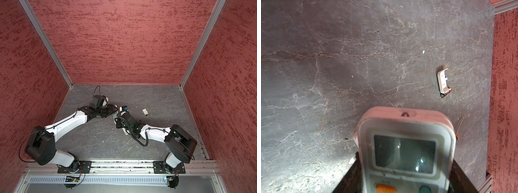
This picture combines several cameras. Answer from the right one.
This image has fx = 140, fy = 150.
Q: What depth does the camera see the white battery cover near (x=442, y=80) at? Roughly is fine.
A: 34 centimeters
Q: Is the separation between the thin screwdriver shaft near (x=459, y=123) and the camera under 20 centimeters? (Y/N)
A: N
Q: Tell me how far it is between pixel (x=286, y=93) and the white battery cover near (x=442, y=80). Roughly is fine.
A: 31 centimeters
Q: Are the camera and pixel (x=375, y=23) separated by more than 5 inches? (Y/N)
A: Y
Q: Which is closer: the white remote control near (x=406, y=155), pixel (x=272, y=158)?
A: The white remote control near (x=406, y=155)
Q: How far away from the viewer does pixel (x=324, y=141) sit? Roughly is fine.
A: 20 centimeters
